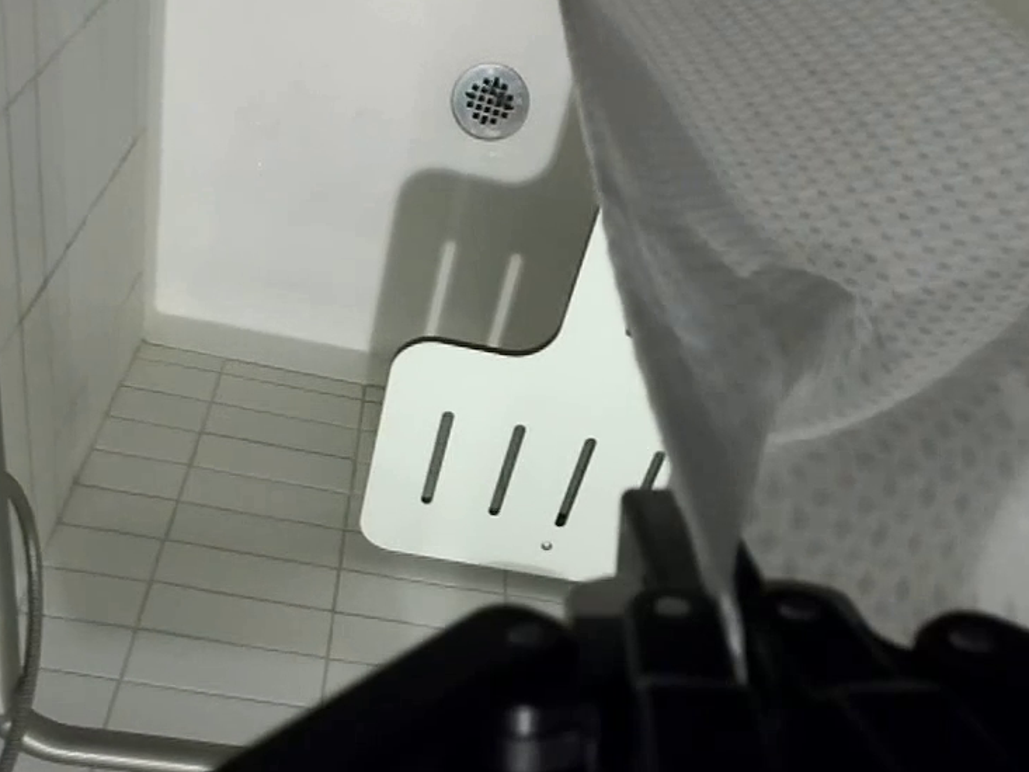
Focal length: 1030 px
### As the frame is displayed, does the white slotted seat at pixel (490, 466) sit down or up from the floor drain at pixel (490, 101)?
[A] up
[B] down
[B] down

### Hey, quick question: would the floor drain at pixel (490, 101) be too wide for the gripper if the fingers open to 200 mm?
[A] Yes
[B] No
[B] No

